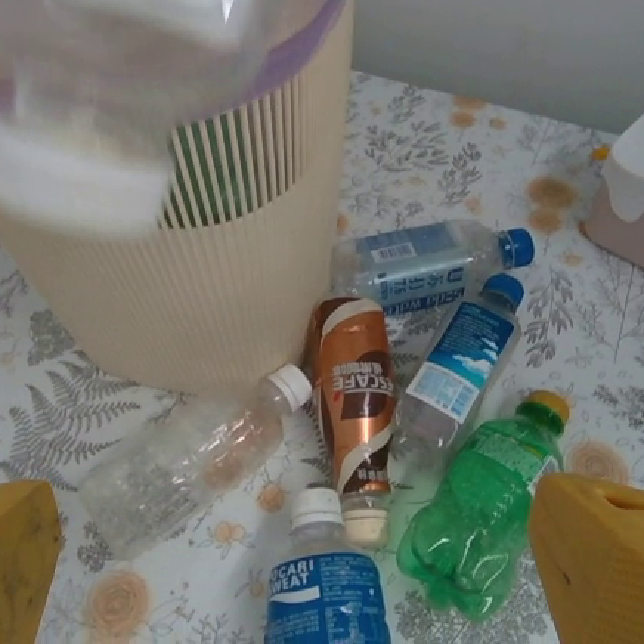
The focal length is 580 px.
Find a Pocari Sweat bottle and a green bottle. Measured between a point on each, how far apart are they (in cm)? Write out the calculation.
Pocari Sweat bottle: pixel (325, 595), depth ≈ 29.8 cm
Green bottle: pixel (463, 544), depth ≈ 30.7 cm
Difference across the image ≈ 7.7 cm
Depth difference = 30.7 − 29.8 = 0.9 cm
Distance = √(difference across the image² + depth difference²) = √(7.7² + 0.9²) = 7.8 cm
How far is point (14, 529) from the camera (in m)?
0.081
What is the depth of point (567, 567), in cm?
8.2
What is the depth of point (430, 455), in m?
0.378
